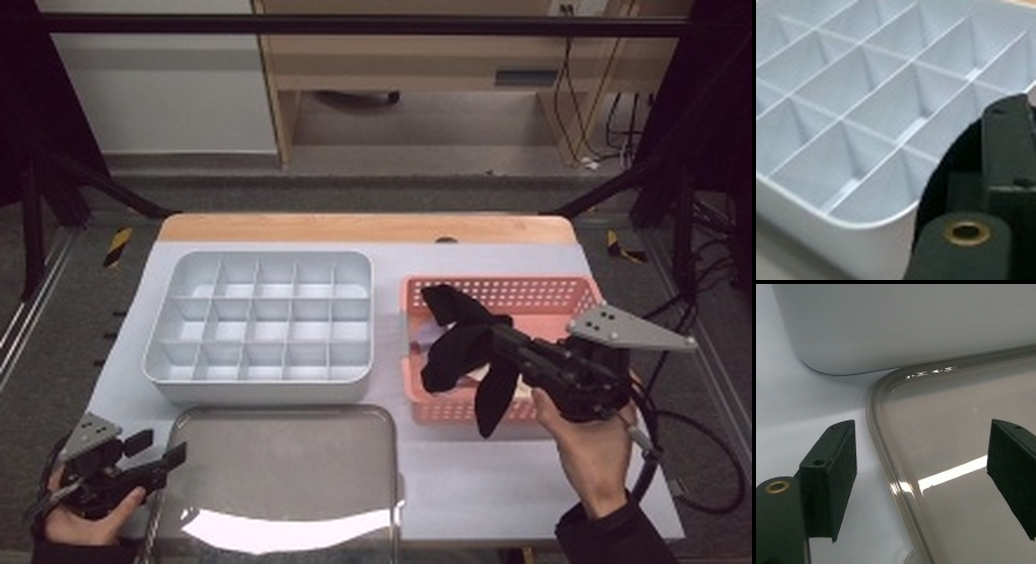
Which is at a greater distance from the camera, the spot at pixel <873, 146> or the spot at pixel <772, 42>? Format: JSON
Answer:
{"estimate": "spot at pixel <772, 42>"}
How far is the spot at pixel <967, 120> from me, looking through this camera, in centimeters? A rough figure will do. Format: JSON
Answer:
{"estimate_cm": 42}
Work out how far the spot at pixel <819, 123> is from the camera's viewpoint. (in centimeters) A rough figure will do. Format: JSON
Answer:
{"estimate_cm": 45}
